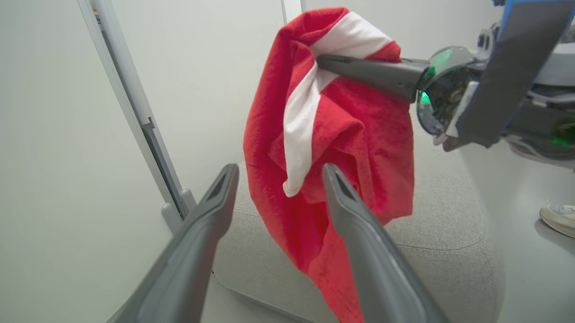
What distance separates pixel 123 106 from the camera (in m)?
0.560

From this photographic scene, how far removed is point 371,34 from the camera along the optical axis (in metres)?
0.150

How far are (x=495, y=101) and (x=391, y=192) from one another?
91 millimetres

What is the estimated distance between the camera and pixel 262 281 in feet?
1.434

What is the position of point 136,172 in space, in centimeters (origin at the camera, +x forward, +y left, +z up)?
(60.0, 41.8, -5.0)

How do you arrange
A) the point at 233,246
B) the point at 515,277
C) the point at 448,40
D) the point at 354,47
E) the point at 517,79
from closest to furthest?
the point at 517,79 < the point at 354,47 < the point at 233,246 < the point at 515,277 < the point at 448,40

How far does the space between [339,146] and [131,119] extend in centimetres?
63.2

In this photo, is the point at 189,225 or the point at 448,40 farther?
the point at 448,40

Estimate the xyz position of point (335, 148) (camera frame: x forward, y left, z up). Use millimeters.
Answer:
(160, -35, 5)

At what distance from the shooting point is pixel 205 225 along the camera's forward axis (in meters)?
0.072

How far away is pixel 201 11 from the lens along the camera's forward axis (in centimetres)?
75.7

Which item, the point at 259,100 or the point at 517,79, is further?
the point at 259,100

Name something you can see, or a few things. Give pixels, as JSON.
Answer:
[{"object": "shoe", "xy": [559, 217]}]

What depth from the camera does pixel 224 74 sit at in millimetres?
890

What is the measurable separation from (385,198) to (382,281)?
0.131 m

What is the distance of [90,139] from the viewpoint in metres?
0.495

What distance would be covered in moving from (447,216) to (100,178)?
2.354 ft

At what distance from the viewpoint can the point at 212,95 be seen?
0.838 metres
